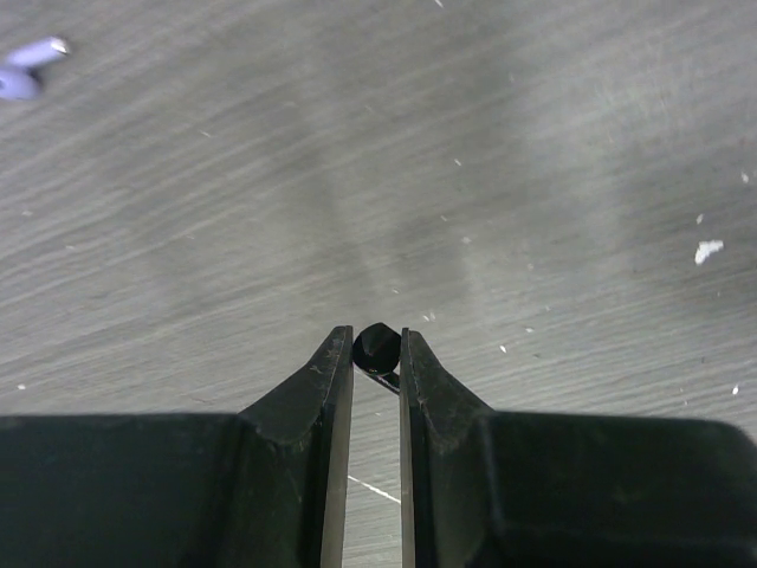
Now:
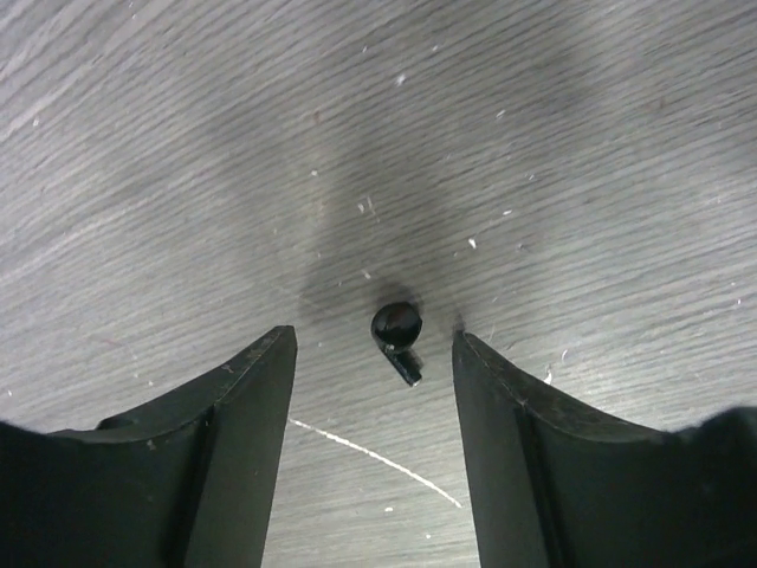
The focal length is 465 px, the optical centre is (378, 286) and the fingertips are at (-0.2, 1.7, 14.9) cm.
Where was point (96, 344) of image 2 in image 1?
[189, 402]
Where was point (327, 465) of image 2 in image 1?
[364, 513]
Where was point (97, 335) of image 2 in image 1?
[192, 394]
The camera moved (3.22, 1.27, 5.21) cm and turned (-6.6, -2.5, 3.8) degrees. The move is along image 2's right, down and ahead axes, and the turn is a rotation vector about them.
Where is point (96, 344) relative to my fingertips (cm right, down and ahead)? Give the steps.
Match in image 1: (189, 402)
Lens distortion: small
With the camera's turn undone = (189, 402) rotated by (6.6, 2.5, -3.8) degrees = (222, 356)
Disparity in x = 222 - 96 = 126 px
Pixels from centre = 222 - 378 = -156 px
Depth = (focal length · move right - pixels from centre · move ahead) / disparity = (465 · 3.22 - (-156) · 5.21) / 126 = (1497.3 - (-812.76)) / 126 = 2310.06 / 126 = 18.3 cm
Right of the camera = (x - centre x) · depth / focal length = (96 - 378) · 18.3 / 465 = -11.1 cm
Down from the camera = (y - centre y) · depth / focal length = (344 - 286) · 18.3 / 465 = 2.3 cm
Offset = (right, down, depth) - fingertips = (-11.1, 2.3, 18.3) - (-0.2, 1.7, 14.9) = (-10.9, 0.6, 3.4) cm
Between the fingers? no
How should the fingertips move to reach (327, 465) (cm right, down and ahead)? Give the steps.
Match in image 1: (364, 513)
Lens distortion: small
With the camera's turn undone = (364, 513) rotated by (6.6, 2.5, -3.8) degrees = (397, 450)
Disparity in x = 397 - 327 = 70 px
Pixels from centre = 397 - 378 = 19 px
Depth = (focal length · move right - pixels from centre · move ahead) / disparity = (465 · 3.22 - 19 · 5.21) / 70 = (1497.3 - 98.99) / 70 = 1398.31 / 70 = 20.0 cm
Right of the camera = (x - centre x) · depth / focal length = (327 - 378) · 20.0 / 465 = -2.2 cm
Down from the camera = (y - centre y) · depth / focal length = (465 - 286) · 20.0 / 465 = 7.7 cm
Offset = (right, down, depth) - fingertips = (-2.2, 7.7, 20.0) - (-0.2, 1.7, 14.9) = (-2.0, 6.0, 5.1) cm
Between the fingers? no
